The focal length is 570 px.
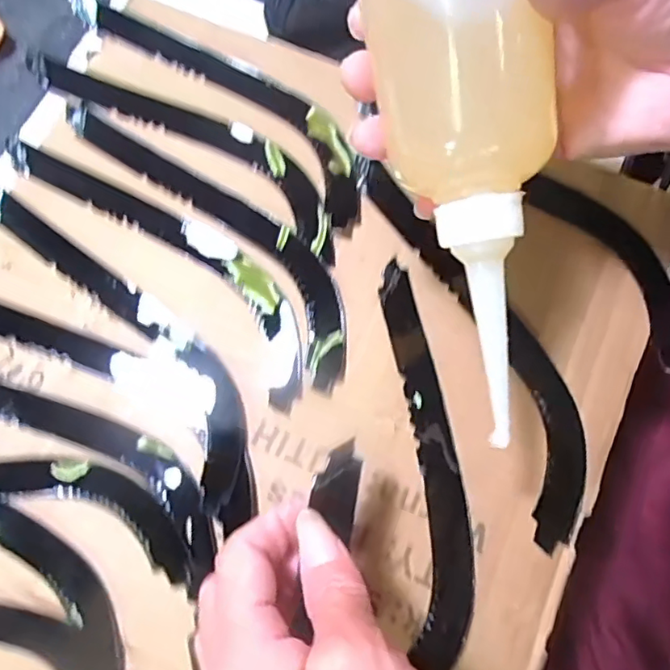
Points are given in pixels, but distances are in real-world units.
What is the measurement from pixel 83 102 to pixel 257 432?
0.214 m

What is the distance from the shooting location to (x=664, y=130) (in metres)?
0.206

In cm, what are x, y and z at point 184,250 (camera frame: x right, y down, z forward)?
(-7.9, -4.4, 29.7)

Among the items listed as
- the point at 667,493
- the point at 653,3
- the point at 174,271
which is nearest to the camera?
the point at 653,3

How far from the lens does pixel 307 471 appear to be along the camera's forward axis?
0.868 ft

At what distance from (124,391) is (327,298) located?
4.31 inches

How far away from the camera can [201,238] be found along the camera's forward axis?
300mm

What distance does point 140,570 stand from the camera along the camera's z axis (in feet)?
0.833

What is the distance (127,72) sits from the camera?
0.326 m

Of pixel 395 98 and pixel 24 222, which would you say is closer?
pixel 395 98

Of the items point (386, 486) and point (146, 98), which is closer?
point (386, 486)

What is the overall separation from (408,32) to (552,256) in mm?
163

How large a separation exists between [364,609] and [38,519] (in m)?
0.167

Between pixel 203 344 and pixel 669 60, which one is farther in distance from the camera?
pixel 203 344

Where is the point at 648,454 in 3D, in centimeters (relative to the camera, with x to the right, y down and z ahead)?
(20.3, 7.8, 36.7)

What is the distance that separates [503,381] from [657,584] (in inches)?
8.86

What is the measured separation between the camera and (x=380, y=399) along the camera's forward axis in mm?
275

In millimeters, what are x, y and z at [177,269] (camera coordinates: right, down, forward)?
(-82, -34, 294)

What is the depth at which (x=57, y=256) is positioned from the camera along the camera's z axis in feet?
0.986

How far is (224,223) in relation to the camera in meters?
0.301

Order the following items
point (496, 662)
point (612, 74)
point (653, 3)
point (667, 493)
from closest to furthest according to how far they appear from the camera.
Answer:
1. point (653, 3)
2. point (612, 74)
3. point (496, 662)
4. point (667, 493)

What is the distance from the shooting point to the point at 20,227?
0.306m
